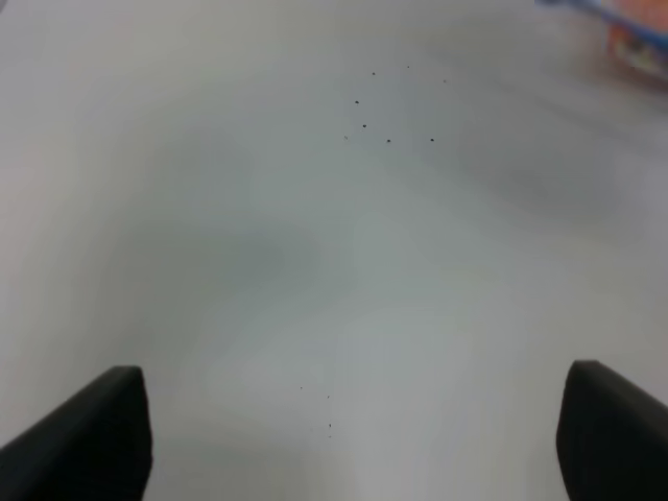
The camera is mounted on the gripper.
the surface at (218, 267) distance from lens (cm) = 41.4
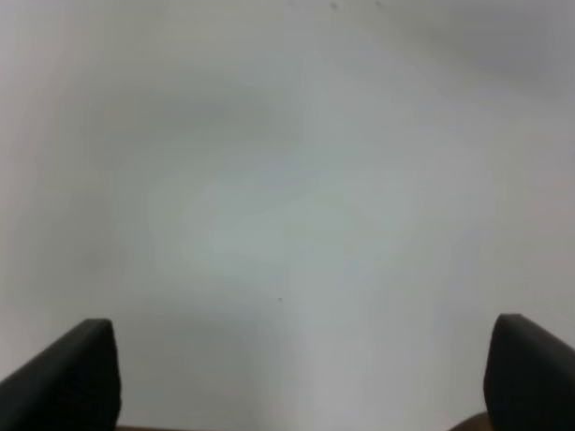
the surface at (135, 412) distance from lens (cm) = 34.8
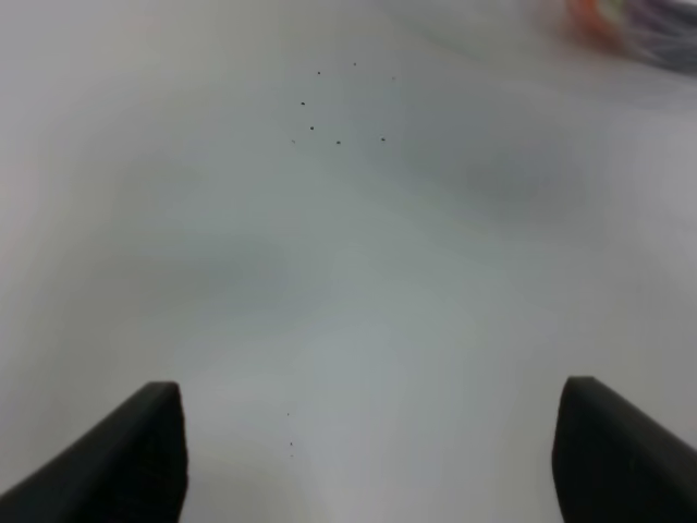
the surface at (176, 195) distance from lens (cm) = 42.6
